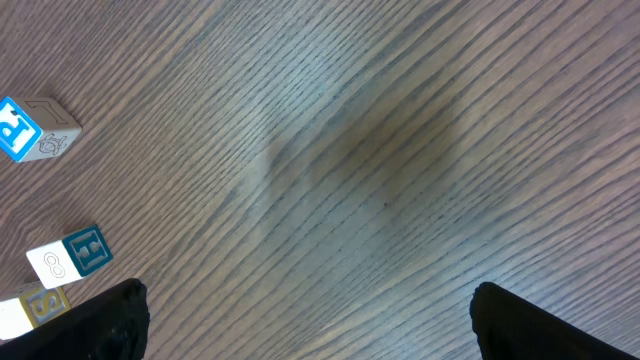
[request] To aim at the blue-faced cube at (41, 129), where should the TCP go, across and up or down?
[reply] About 175 millimeters to the left and 15 millimeters up.
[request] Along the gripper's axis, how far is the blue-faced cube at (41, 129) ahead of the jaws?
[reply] 125 millimeters.
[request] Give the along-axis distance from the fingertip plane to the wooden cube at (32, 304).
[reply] 105 millimeters.
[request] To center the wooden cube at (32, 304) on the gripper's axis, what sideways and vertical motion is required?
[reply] In the gripper's own frame, pointing the fingers straight at the wooden cube at (32, 304) calls for a shift of 212 millimeters to the left and 113 millimeters down.
